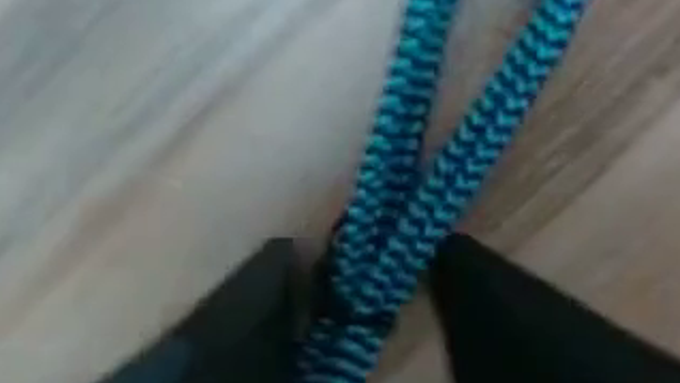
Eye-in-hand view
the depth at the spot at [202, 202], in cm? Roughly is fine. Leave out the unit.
11
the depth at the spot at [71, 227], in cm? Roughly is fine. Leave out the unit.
11
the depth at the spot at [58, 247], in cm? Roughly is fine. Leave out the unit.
11
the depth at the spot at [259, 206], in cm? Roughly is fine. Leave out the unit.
11
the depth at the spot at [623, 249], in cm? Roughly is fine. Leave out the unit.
11
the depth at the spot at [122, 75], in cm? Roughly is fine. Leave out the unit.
11
